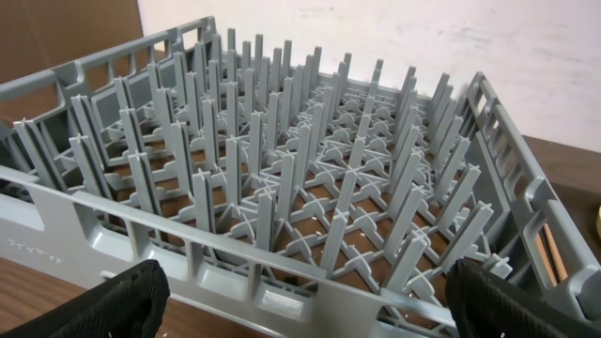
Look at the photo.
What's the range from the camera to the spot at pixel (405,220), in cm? 25.4 centimetres
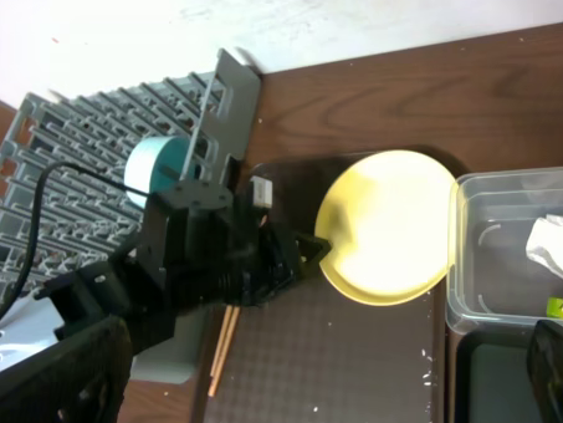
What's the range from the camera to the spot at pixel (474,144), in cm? 46.7 centimetres
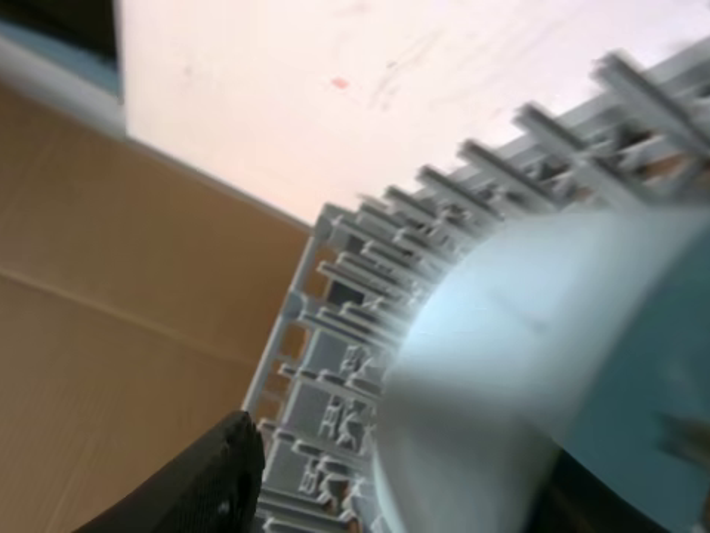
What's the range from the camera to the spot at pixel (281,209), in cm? 71.2 centimetres
